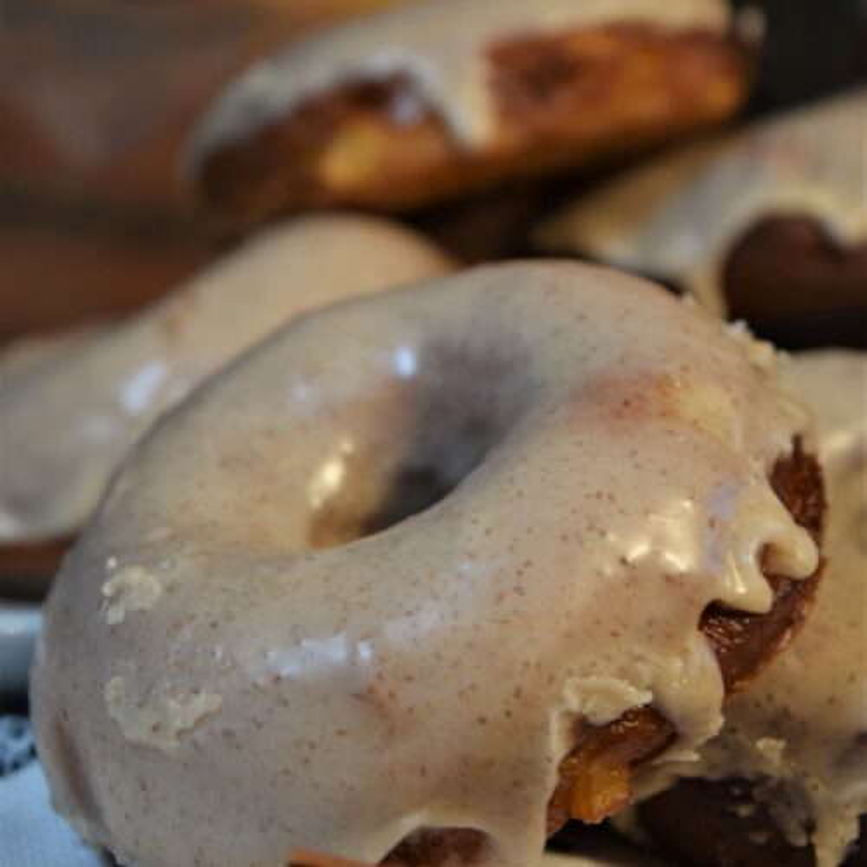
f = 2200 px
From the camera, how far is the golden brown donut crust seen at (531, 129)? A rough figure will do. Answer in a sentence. The golden brown donut crust seen at (531, 129) is at a depth of 30 centimeters.
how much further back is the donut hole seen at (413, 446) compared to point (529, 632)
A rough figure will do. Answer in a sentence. The donut hole seen at (413, 446) sits deeper in the scene than point (529, 632), by 3 centimeters.
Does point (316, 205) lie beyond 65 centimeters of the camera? no
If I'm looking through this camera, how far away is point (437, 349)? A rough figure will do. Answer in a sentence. Measured from the camera, point (437, 349) is 23 centimeters away.
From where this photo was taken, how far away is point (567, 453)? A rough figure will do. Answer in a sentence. The depth of point (567, 453) is 20 centimeters.
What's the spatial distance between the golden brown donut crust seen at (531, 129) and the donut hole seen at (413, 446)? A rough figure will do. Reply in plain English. Straight-line distance, the golden brown donut crust seen at (531, 129) to the donut hole seen at (413, 446): 8 centimeters.
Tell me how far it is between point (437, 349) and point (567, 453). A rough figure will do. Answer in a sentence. The real-world distance between point (437, 349) and point (567, 453) is approximately 3 centimeters.
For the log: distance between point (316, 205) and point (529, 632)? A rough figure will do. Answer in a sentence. A string stretched from point (316, 205) to point (529, 632) would measure 13 centimeters.
